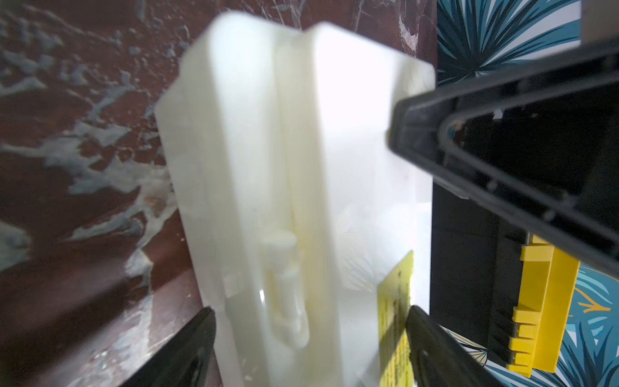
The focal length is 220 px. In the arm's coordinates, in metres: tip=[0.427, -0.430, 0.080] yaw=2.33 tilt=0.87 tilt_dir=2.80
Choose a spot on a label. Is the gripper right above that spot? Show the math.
Label: pixel (394, 288)
Where the gripper would land: (308, 315)
Gap right in the picture ≈ 0.013 m
Gap up in the picture ≈ 0.018 m
Picture right, in the arm's axes = (cos(yaw), sin(yaw)) = (cos(2.33), sin(2.33)) = (-0.688, 0.725)
Picture up, in the arm's axes = (-sin(yaw), cos(yaw)) = (-0.725, -0.688)
Move = gap right × picture right + gap up × picture up = 0.013 × (-0.688, 0.725) + 0.018 × (-0.725, -0.688) = (-0.022, -0.003) m
New position = tip + move = (0.427, -0.430) + (-0.022, -0.003) = (0.405, -0.433) m
Distance to move = √((-0.022)² + (-0.003)²) = 0.022 m
Lined up (within 0.02 m)? 0.022 ≥ 0.02, so no
